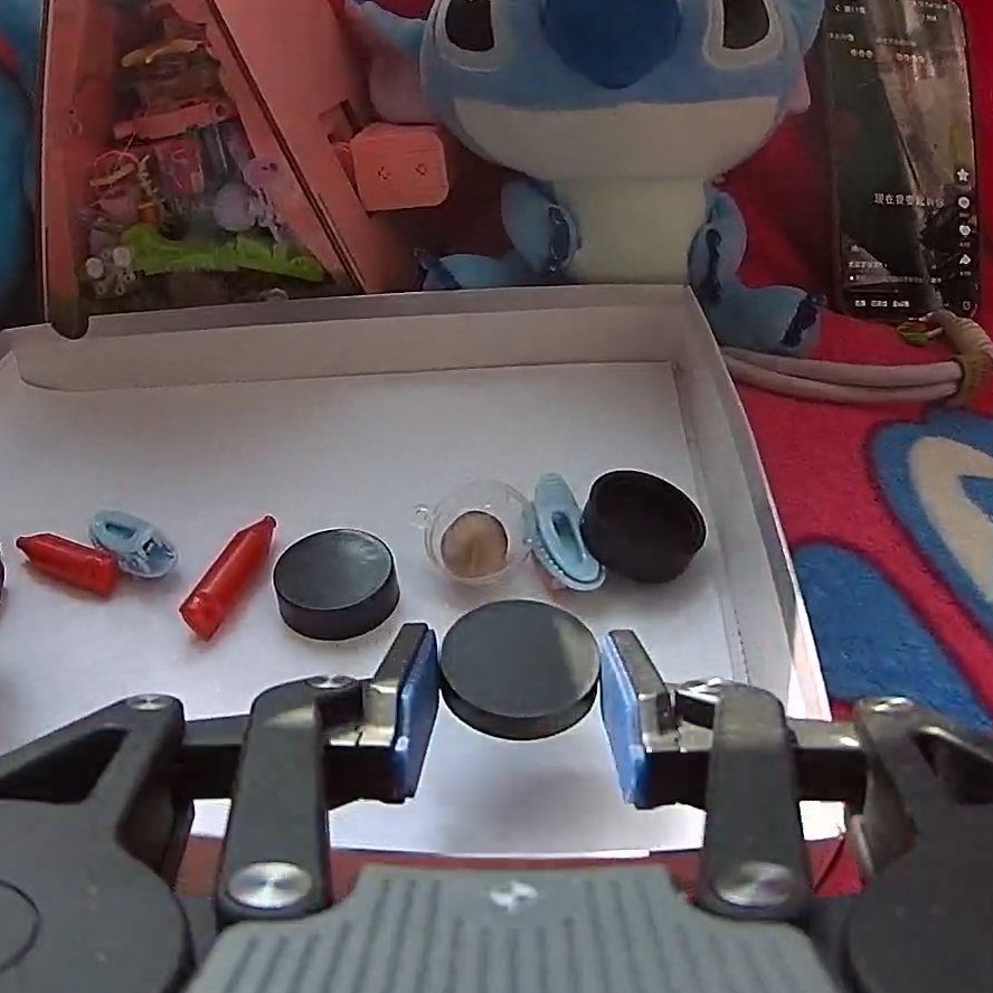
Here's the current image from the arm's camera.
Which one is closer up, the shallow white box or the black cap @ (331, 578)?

the black cap

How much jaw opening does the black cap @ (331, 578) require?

32 millimeters

